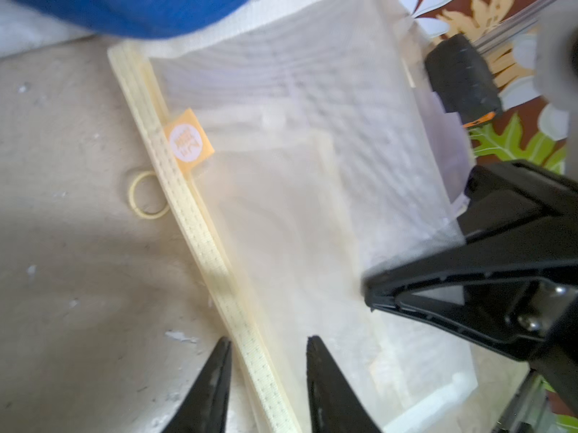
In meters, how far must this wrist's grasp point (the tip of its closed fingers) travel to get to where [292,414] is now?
0.059

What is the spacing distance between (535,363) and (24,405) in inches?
8.40

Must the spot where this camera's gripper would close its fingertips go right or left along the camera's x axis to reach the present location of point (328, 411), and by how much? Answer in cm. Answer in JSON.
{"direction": "right", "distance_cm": 1.8}

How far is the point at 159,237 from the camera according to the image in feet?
0.411

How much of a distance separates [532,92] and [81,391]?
90.1 cm

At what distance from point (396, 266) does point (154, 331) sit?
121 mm

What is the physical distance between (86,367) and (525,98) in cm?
89.1

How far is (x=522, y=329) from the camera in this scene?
0.116 meters

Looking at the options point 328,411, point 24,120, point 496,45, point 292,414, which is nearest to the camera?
point 328,411

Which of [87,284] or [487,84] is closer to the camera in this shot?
[87,284]

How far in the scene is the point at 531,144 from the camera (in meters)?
0.610

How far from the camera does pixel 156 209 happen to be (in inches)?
4.98

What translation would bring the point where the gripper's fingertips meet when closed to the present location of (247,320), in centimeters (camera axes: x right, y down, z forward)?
(-1.3, -0.1, 2.4)

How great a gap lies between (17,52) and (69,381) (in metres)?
0.138

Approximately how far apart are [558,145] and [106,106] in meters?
0.825

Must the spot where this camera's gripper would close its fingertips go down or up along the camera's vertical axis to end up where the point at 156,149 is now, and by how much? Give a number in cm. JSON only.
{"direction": "up", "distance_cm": 7.7}

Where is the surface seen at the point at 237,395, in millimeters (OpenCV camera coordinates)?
(-30, 95, 136)

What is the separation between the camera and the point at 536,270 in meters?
0.100

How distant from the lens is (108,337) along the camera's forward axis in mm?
104

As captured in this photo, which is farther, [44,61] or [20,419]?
[44,61]

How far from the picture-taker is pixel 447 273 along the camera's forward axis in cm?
10.8

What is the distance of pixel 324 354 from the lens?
8.4 centimetres

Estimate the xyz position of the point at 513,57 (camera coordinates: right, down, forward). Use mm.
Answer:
(550, -369, 644)

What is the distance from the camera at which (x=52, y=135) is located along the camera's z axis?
4.07 inches

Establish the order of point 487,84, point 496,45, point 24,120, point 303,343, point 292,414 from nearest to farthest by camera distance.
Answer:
point 24,120 → point 292,414 → point 303,343 → point 487,84 → point 496,45

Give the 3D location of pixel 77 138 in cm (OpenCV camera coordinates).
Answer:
(-10.3, -3.5, 10.9)

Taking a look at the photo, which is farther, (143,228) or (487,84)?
(487,84)
